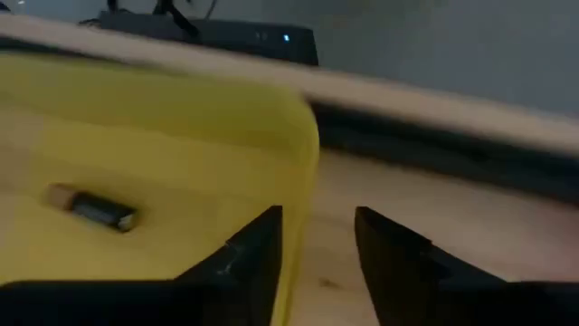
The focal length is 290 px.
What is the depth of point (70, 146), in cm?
17.2
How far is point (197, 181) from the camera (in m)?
0.159
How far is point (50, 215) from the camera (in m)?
0.168
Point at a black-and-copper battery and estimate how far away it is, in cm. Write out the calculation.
Position in the image: (71, 199)
Endpoints: (87, 218), (95, 195)
Size in pixels = √((95 − 87)² + (218 − 195)²) = 24 px
True size ≈ 1.3 cm
Distance from the camera = focal length × true size / size in pixels = 290 × 1.3 / 24 = 15.7 cm
